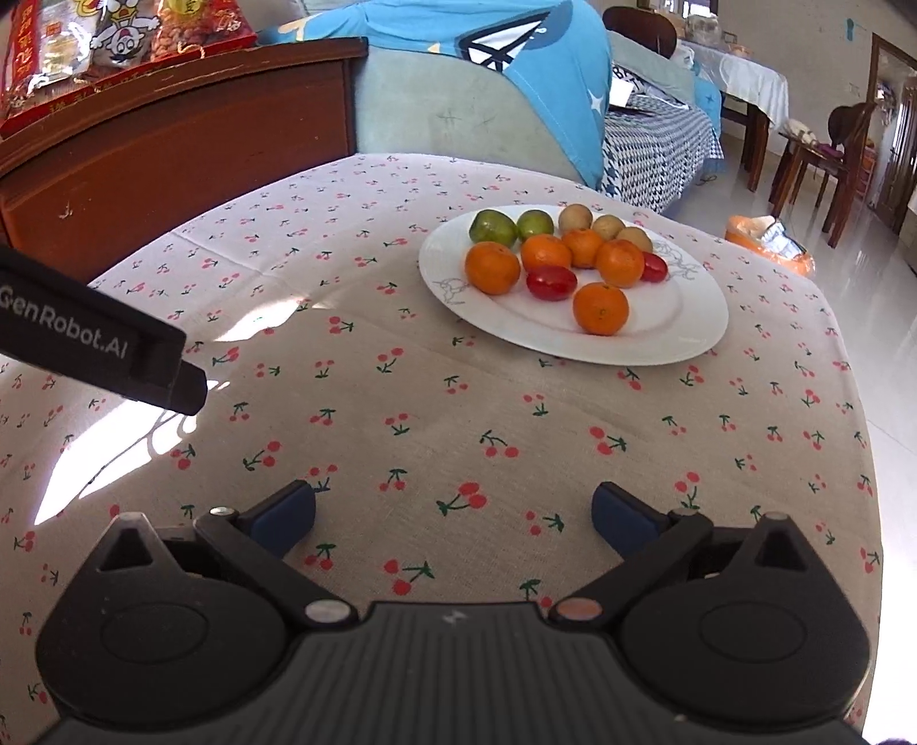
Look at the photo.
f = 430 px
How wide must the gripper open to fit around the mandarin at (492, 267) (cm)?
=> roughly 3.2 centimeters
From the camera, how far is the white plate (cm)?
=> The depth is 22.9 centimeters.
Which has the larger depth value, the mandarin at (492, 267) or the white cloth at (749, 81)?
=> Farther: the white cloth
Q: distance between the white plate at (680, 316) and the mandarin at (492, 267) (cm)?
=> Straight line: 11.7 centimeters.
